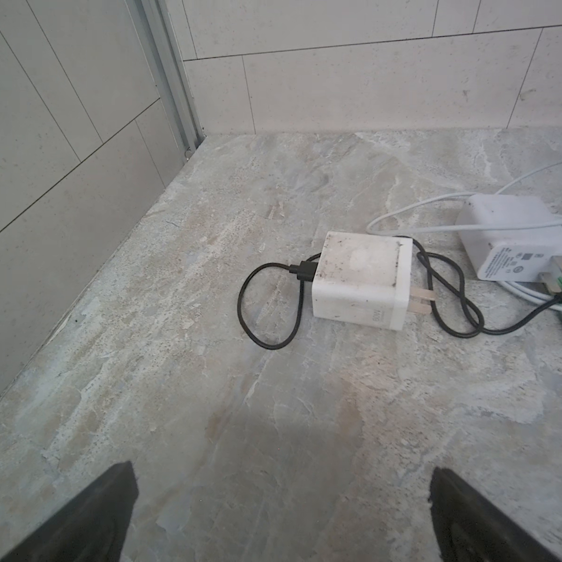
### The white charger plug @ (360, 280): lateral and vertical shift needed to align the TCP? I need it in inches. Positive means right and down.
(+1.9, -0.5)

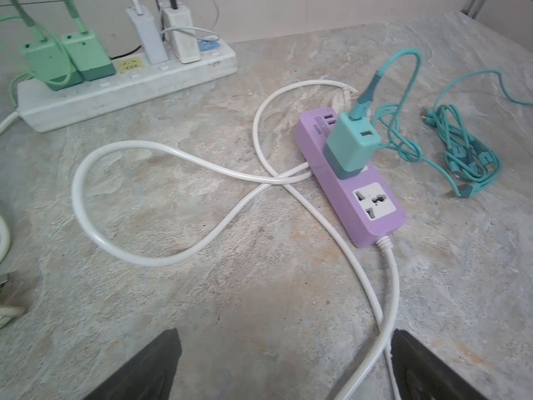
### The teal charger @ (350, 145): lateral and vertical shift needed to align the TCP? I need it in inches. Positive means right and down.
(+2.4, -1.9)

